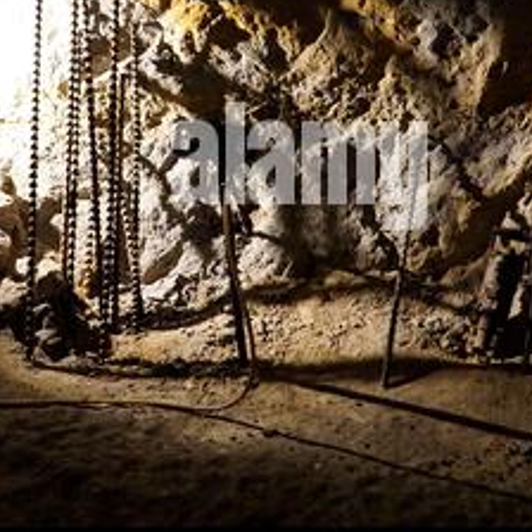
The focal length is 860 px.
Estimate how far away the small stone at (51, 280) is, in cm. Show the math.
Edges: (49, 257), (49, 297)
True size ≈ 30.6 cm
Size in the image = 297 - 257 = 40 px
Depth = focal length * true size / size in the image = 860 * 30.6 / 40 = 657.9 cm
